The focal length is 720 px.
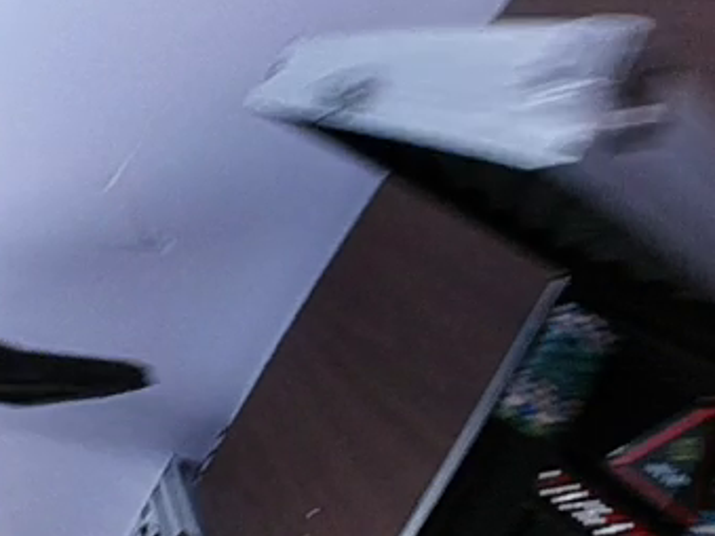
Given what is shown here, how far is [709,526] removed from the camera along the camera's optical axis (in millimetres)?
249

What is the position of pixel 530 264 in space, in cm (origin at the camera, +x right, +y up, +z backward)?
(11.5, 0.2, -47.0)

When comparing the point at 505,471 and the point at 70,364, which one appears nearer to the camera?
the point at 70,364

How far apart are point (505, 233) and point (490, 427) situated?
0.110 metres

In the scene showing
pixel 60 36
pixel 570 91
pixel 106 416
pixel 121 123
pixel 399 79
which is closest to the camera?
pixel 570 91

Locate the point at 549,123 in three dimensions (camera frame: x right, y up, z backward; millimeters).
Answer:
(35, 27, -127)

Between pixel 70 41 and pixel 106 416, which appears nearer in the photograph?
pixel 70 41

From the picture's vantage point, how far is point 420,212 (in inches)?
23.86

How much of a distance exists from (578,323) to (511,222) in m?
0.069

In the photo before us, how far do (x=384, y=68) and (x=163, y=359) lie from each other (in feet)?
1.956

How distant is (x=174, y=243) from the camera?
0.697 meters

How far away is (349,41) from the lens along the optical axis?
0.223 metres

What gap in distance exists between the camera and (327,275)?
2.233ft

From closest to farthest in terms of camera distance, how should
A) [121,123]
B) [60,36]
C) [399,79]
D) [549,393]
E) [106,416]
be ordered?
[399,79], [549,393], [60,36], [121,123], [106,416]

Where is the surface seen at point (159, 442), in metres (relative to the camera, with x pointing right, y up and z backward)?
(-0.222, -0.186, -0.756)

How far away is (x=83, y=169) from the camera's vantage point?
2.104ft

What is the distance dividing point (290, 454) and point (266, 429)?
0.056 metres

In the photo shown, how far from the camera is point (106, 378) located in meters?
0.191

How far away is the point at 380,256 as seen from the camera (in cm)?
62.1

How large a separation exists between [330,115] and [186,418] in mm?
608

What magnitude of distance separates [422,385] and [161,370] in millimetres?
346

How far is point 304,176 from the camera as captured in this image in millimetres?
725
